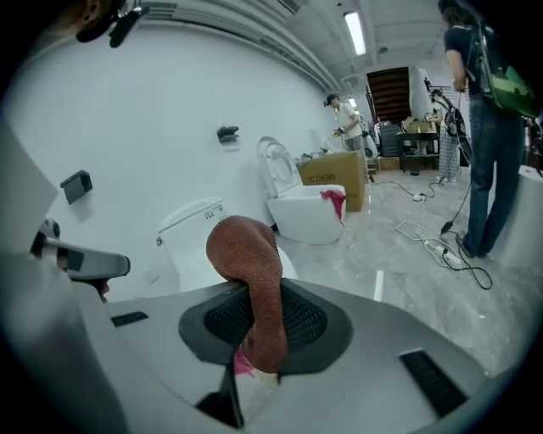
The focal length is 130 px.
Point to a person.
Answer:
(479,126)

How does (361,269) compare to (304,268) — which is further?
(304,268)

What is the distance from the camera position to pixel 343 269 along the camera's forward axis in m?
0.73

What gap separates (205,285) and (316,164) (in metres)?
1.49

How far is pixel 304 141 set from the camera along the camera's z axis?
1.87 meters

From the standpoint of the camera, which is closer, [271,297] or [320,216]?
[271,297]

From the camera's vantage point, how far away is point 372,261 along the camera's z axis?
2.276 ft

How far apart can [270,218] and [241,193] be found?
16.71 inches

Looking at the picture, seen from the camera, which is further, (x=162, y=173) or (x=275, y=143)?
(x=275, y=143)

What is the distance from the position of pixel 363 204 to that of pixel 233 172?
61.17 inches

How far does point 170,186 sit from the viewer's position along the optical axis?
0.72 metres

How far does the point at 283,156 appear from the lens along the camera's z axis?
114.2 centimetres

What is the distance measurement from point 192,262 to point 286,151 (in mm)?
1158

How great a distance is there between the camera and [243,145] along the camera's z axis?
1106 mm

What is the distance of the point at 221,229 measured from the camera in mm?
99

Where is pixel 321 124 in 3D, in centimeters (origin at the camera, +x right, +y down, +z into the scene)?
(115.2, -206.7, 243.0)

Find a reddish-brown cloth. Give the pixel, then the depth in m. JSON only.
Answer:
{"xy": [251, 280], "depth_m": 0.086}

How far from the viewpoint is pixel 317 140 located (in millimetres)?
2227

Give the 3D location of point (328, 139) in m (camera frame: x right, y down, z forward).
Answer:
(1.386, -1.828, 2.666)
